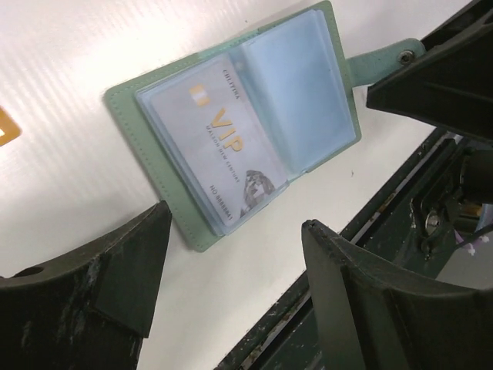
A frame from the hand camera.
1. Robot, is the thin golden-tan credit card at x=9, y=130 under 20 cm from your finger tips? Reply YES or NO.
YES
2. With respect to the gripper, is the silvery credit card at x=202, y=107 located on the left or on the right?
left
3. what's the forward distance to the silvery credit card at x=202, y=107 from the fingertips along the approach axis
6.5 cm
